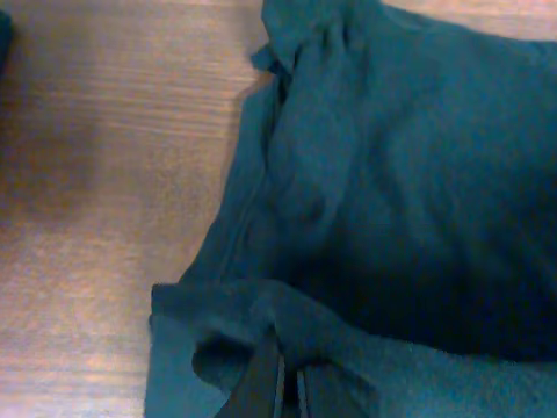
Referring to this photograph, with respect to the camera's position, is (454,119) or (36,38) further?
(36,38)

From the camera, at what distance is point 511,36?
25.0cm

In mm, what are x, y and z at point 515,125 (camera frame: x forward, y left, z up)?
(226, -148, 52)

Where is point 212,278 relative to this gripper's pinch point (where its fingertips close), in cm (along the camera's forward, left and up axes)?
(11.4, 3.9, -0.4)

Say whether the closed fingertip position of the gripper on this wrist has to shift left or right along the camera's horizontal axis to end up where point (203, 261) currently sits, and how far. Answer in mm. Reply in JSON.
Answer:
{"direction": "left", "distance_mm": 46}

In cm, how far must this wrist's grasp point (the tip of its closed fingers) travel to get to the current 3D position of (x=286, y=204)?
13.0

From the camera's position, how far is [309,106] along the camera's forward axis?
0.23 metres

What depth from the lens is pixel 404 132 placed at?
228 millimetres

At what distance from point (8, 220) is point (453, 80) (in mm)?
292

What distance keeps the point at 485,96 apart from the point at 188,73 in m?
0.20

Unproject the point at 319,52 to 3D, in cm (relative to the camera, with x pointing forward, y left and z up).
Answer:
(23.9, -2.6, 10.0)

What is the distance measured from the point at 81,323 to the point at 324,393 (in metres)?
0.20

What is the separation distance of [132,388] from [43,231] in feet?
0.36

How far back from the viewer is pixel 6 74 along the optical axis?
0.884 ft

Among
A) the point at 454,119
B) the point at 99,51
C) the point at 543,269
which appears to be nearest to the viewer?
the point at 543,269

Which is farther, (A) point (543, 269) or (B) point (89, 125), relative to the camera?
(B) point (89, 125)

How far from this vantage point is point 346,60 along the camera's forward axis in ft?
0.79

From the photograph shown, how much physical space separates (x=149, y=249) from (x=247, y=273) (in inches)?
2.53

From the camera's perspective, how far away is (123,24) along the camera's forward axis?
27.5 centimetres

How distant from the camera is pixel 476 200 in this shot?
0.713 feet

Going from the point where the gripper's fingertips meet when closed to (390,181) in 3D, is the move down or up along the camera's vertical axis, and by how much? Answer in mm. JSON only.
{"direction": "up", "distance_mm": 50}

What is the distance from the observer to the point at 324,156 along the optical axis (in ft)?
0.73

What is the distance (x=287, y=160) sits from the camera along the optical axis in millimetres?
225

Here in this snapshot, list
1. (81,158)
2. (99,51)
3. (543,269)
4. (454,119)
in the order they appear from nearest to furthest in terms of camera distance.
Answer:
(543,269)
(454,119)
(81,158)
(99,51)

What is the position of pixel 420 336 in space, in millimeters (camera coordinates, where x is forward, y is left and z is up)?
(202, -78, -69)

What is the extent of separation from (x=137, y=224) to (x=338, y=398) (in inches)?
7.89
